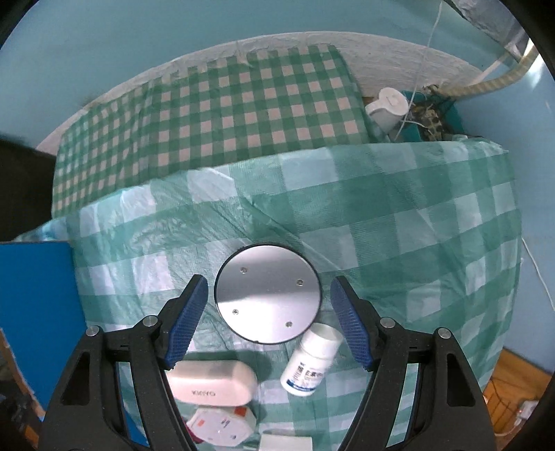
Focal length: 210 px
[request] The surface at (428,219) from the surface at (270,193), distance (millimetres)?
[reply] 121
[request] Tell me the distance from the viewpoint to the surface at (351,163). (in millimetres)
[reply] 135
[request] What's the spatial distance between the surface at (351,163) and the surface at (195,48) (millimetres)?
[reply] 619
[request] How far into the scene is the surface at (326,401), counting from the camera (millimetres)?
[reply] 132
